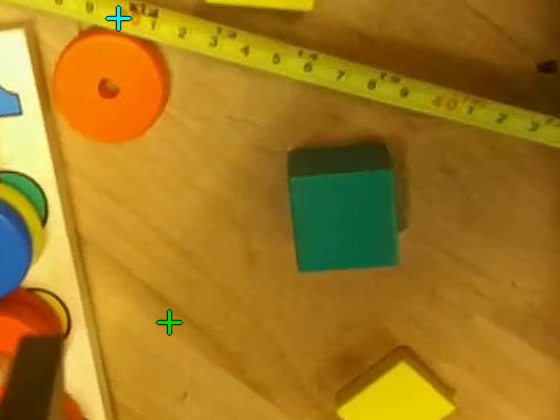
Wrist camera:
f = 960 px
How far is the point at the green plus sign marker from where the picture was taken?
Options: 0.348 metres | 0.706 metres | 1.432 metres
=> 0.348 metres
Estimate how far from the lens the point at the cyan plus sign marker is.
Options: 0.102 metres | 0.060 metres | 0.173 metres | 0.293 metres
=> 0.293 metres
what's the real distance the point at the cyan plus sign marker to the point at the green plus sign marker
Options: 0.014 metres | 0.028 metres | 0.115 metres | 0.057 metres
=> 0.115 metres
